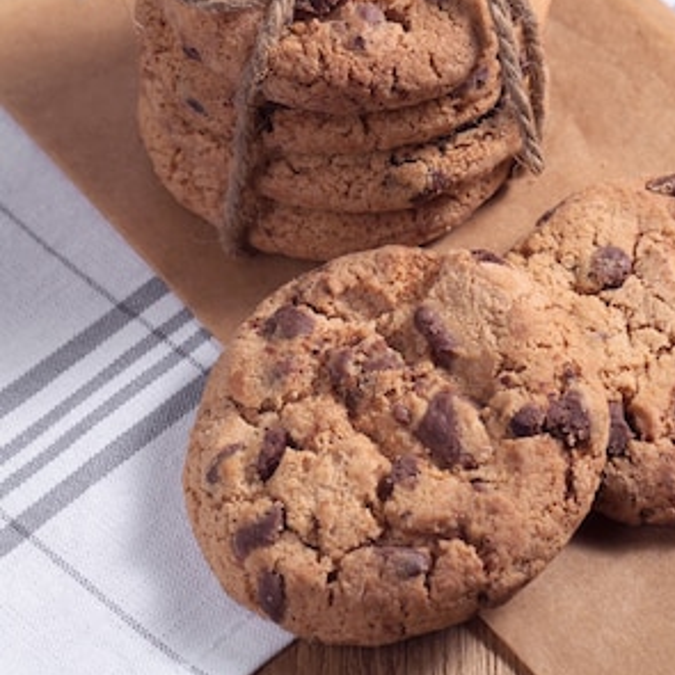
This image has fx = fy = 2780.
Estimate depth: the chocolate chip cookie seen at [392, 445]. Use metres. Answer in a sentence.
Measured from the camera, the chocolate chip cookie seen at [392, 445] is 0.410 metres away.

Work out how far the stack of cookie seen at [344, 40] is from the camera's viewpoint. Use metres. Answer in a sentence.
The stack of cookie seen at [344, 40] sits 0.427 metres from the camera.

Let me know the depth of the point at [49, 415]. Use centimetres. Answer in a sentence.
The camera is separated from the point at [49, 415] by 44.4 centimetres.

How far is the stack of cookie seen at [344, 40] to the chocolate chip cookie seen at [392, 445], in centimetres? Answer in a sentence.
Going straight from the stack of cookie seen at [344, 40] to the chocolate chip cookie seen at [392, 445] covers 6.2 centimetres.

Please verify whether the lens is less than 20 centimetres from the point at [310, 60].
No

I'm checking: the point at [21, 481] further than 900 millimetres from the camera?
No

